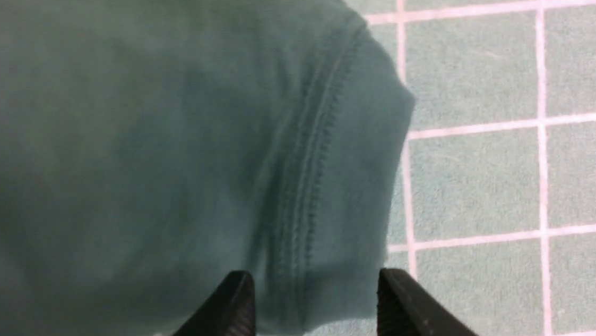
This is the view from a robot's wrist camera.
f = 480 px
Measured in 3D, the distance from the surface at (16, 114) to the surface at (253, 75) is 3.1 inches.
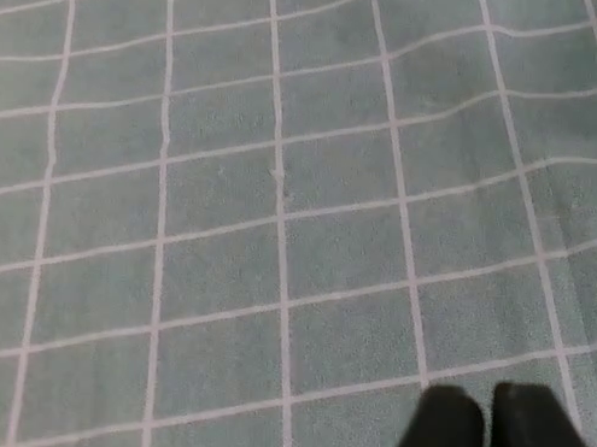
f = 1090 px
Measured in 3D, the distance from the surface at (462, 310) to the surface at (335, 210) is 2.7 inches.
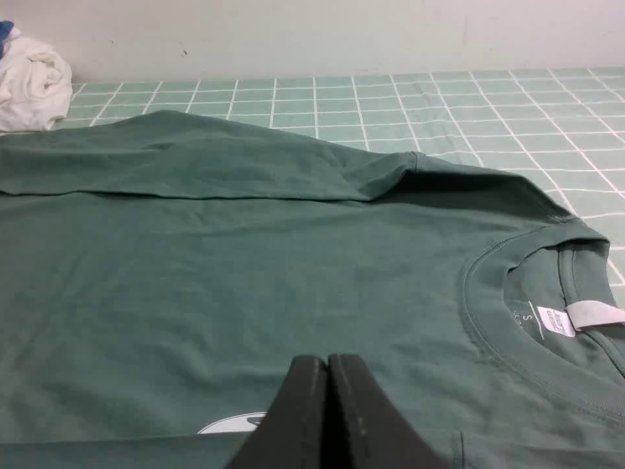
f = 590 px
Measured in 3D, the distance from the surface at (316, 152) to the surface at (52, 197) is 9.3 inches.
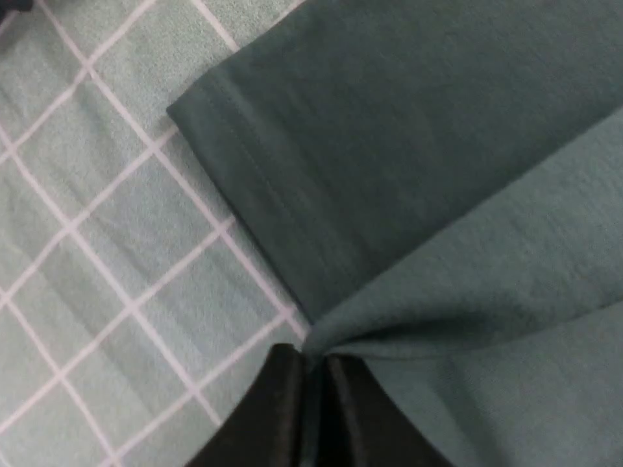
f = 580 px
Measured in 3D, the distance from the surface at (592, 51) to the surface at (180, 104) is 5.6 inches.
